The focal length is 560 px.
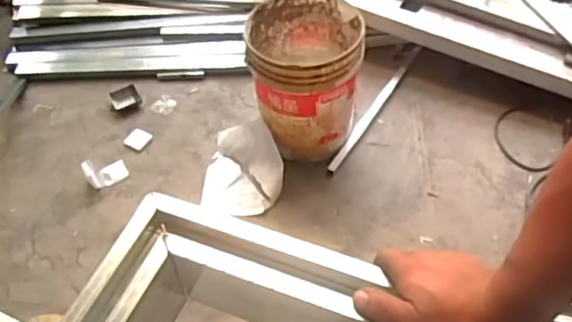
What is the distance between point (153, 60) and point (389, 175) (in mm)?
954

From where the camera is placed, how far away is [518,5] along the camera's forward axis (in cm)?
175.1

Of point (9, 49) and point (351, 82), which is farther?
point (9, 49)

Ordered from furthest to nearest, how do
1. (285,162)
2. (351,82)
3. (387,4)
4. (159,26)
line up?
1. (159,26)
2. (387,4)
3. (285,162)
4. (351,82)

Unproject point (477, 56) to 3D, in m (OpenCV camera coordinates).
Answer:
(0.600, -0.327, 1.770)

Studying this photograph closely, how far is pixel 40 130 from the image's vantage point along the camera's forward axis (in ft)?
6.032

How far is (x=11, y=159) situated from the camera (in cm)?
172.3

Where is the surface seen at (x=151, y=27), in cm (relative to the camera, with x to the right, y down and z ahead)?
(-49.2, -48.6, 206.2)

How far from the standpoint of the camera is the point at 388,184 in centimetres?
158.7

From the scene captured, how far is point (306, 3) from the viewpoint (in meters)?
1.567

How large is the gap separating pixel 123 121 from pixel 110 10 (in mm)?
512

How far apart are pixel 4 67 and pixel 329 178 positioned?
4.238ft

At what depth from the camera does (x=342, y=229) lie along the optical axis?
1.524m

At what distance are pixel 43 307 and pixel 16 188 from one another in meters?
0.407

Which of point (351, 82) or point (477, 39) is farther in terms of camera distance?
point (477, 39)

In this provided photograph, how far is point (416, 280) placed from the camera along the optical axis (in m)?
0.476

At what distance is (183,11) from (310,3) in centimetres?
69.3

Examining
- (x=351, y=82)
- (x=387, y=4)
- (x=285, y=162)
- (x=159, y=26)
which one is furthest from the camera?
(x=159, y=26)

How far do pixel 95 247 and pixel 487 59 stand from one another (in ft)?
4.236

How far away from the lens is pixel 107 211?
5.321 ft

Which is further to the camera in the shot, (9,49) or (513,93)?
(9,49)

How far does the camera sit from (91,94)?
75.44 inches

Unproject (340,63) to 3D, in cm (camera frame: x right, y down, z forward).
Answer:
(13.4, -23.8, 138.3)
